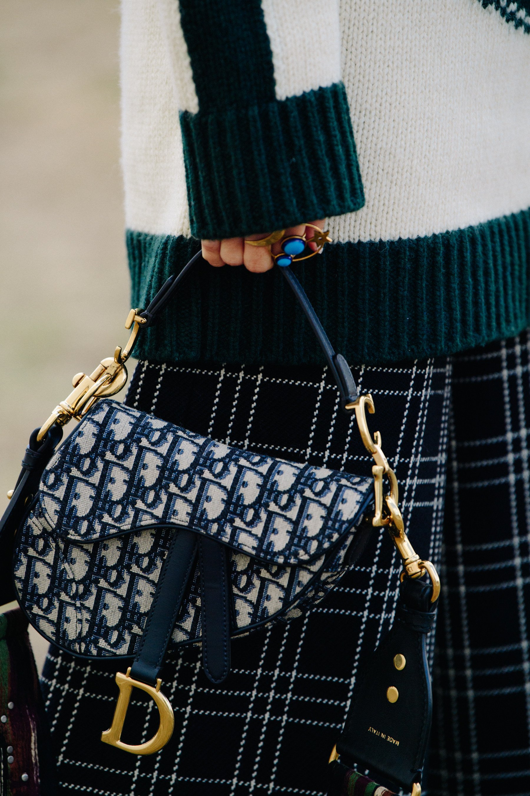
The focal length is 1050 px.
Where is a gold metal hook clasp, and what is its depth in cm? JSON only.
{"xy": [95, 381], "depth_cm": 78.7}
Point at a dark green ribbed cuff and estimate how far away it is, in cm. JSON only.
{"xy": [271, 164], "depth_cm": 68.9}
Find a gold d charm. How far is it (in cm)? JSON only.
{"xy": [122, 710], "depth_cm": 73.7}
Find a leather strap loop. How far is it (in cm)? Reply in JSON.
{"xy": [307, 307], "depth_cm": 72.5}
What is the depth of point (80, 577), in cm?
75.7
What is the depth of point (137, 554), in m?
0.746
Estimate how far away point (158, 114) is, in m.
0.790
